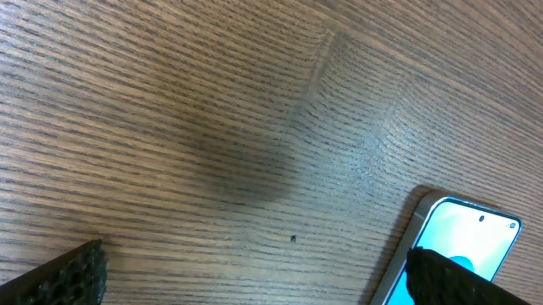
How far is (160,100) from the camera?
91mm

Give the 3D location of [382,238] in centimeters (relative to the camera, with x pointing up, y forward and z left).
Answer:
(-3.8, 14.4, -4.9)

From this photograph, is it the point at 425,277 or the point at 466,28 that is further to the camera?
the point at 466,28

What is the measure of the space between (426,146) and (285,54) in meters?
0.076

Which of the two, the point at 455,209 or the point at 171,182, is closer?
the point at 171,182

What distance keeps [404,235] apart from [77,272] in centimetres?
12.7

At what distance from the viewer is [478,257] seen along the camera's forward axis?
0.538 feet

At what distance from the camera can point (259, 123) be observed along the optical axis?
0.345ft

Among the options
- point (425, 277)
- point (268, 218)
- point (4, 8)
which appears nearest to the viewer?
point (4, 8)

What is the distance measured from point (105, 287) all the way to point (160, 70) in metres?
0.067

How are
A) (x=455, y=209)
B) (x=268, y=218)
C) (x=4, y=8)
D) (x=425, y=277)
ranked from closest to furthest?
(x=4, y=8), (x=425, y=277), (x=268, y=218), (x=455, y=209)

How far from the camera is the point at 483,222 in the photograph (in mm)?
156

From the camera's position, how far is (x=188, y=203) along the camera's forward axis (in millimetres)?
104

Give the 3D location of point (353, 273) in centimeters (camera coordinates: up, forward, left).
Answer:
(-5.3, 14.4, -3.6)

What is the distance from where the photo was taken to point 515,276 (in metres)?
0.202

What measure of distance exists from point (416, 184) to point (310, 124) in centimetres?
6.2

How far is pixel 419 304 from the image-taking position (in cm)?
9.6

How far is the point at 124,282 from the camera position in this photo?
0.103m

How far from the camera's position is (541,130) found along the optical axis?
167 millimetres

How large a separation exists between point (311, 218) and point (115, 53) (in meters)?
0.087

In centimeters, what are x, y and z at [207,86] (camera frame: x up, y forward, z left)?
(2.0, 9.5, 1.9)

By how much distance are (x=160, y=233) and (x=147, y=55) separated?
55mm
